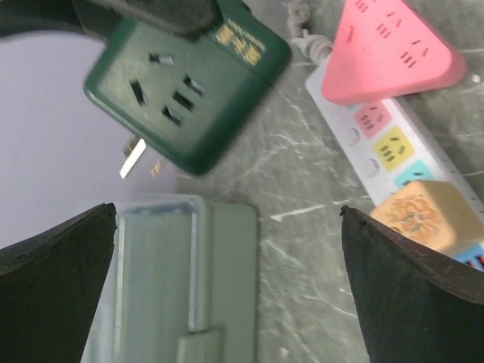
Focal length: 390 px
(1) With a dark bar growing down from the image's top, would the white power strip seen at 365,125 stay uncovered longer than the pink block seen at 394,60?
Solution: Yes
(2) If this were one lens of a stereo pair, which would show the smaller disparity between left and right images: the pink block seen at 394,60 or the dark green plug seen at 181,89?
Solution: The pink block
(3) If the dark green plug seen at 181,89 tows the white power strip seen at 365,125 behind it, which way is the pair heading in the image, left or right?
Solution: Left
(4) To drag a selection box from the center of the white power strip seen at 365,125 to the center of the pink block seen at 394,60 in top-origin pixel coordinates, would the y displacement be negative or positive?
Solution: Negative
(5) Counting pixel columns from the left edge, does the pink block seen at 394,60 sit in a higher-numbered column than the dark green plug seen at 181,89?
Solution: Yes
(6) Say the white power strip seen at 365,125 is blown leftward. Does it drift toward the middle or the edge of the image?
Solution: The middle
